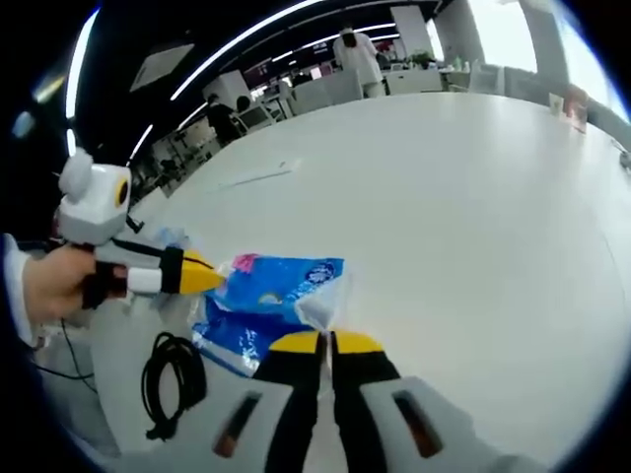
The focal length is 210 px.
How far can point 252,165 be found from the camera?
0.464 m

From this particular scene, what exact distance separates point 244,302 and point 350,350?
0.324 feet

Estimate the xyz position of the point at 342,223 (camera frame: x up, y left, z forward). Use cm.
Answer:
(1.6, -1.8, 20.2)

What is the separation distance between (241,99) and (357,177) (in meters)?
2.869

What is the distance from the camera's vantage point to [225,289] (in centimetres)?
17.1

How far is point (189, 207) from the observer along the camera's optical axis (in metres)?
0.445

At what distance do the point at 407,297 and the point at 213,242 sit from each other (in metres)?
0.258

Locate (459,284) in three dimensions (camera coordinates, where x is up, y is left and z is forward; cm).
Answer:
(-3.1, -9.3, 11.8)

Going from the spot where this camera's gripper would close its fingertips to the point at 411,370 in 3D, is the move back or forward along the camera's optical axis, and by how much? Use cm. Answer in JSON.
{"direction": "back", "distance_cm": 3.4}

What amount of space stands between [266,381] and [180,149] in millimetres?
6056

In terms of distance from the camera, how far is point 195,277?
0.497ft

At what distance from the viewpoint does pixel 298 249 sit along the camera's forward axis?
0.645 ft

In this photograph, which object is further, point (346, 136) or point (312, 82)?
point (312, 82)

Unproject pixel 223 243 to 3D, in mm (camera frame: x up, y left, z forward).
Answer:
(-6, 136, 255)

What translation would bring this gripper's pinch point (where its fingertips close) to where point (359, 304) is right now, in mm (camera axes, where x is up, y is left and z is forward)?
(11, -13, 10)

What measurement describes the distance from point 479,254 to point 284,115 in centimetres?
372.4

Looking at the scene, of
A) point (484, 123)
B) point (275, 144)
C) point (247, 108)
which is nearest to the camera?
point (484, 123)

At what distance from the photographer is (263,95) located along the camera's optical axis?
2.815 m

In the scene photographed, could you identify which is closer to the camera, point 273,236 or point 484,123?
point 273,236

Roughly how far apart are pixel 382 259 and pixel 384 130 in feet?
1.016

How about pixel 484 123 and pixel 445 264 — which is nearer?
pixel 445 264

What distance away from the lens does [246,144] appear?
0.737m

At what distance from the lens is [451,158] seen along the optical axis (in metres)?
0.220

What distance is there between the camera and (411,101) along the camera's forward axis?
502 mm

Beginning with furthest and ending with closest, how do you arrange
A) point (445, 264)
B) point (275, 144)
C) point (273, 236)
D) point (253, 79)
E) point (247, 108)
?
point (253, 79) → point (247, 108) → point (275, 144) → point (273, 236) → point (445, 264)

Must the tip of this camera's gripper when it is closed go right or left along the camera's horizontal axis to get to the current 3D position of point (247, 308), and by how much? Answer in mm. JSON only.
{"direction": "left", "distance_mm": 69}

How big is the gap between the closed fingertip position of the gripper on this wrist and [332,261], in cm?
4.8
